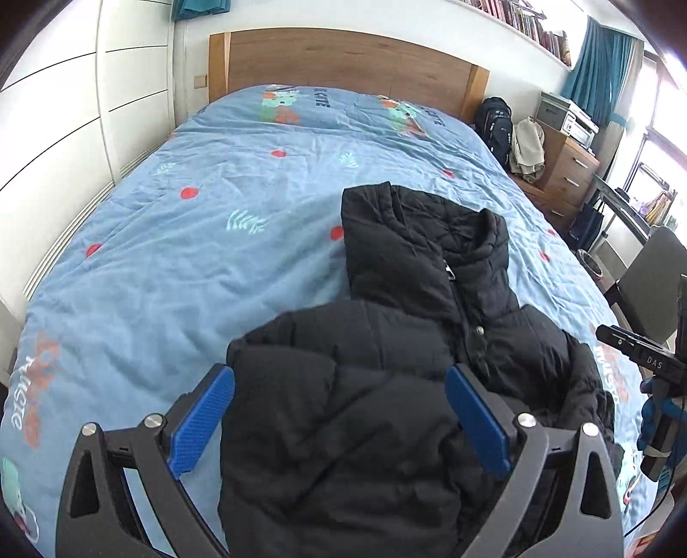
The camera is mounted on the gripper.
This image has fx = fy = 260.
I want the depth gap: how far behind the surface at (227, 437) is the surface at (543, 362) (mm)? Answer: 71 mm
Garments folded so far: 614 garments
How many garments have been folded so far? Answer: 614 garments
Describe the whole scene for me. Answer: A black padded jacket is spread out on a bed with a blue patterned cover and a wooden headboard. Behind it are a shelf of books, a backpack, a chest of drawers and a bright window with teal curtains. Dark gripper fingers with blue pads reach in from the bottom, and part of another gripper device shows at the right edge.
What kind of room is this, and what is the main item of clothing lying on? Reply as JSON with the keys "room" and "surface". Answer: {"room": "bedroom", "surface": "bed"}
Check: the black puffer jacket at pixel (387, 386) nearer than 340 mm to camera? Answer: Yep
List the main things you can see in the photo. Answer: Bed, black jacket, backpack, drawers, books, curtains, chair, gripper
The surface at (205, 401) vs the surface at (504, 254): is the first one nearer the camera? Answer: Yep
